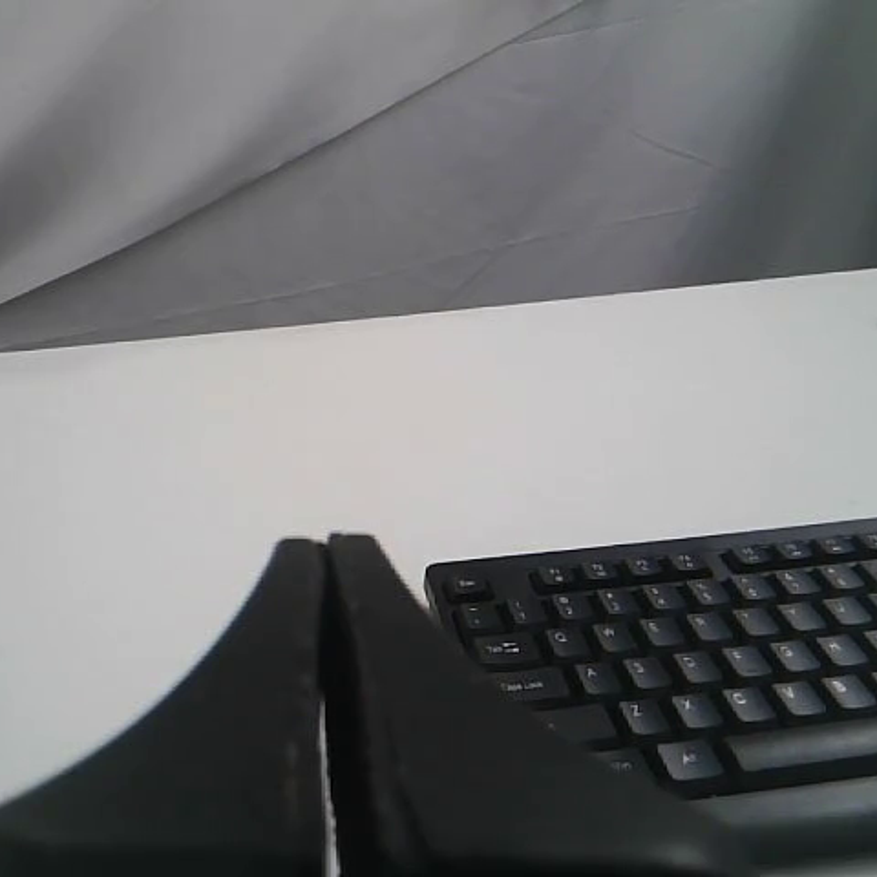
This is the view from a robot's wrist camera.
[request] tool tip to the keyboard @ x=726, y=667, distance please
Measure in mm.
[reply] About 271 millimetres straight-line.
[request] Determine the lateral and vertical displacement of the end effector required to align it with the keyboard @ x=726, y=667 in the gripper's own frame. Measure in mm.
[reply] Go 149 millimetres right and 139 millimetres down.
